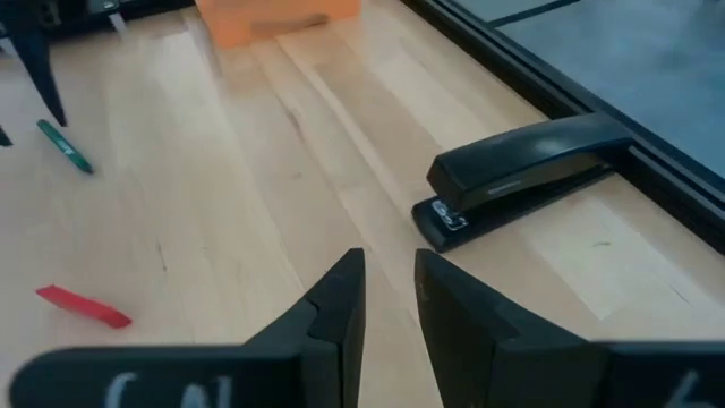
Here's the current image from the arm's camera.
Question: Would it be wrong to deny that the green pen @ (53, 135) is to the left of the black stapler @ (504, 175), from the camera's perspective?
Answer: yes

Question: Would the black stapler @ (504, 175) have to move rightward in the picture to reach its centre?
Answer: no

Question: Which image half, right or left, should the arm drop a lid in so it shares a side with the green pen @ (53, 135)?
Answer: left

